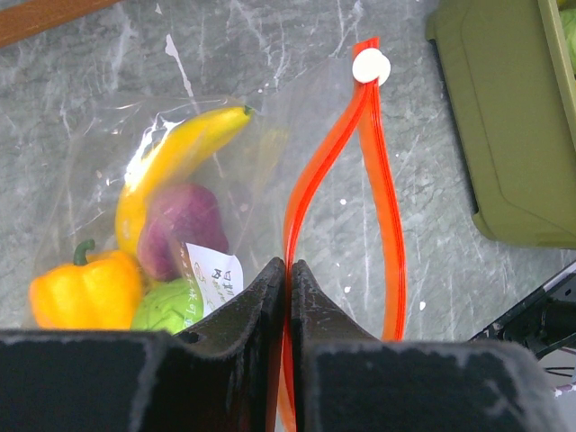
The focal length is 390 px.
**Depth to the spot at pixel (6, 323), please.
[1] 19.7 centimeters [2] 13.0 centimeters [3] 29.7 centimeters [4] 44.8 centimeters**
3

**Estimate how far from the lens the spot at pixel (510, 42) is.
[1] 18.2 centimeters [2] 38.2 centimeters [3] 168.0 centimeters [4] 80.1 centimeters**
2

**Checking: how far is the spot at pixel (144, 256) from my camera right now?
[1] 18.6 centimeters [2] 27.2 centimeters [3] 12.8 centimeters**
2

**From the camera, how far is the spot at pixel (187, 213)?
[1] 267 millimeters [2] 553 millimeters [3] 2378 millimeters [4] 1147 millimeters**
1

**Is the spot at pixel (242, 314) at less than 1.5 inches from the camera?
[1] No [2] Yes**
1

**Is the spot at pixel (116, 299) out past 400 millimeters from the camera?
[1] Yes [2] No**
2

